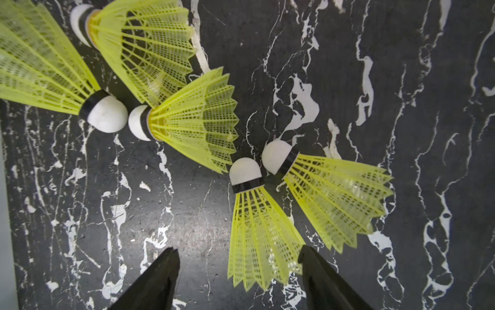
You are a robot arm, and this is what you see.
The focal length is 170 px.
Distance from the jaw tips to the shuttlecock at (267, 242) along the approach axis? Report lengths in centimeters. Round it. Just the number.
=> 2
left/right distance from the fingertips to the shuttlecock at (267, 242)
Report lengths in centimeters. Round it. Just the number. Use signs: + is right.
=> 2
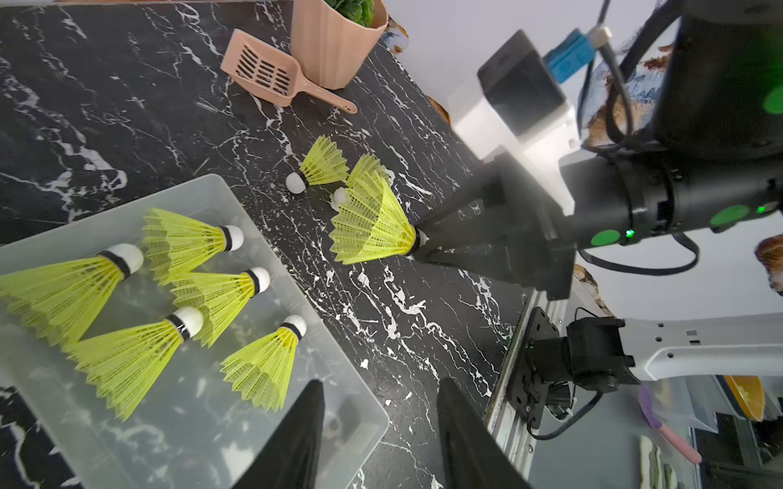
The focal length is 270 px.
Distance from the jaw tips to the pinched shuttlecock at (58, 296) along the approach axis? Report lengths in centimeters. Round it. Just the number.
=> 9
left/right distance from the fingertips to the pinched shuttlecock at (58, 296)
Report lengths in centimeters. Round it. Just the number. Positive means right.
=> -22
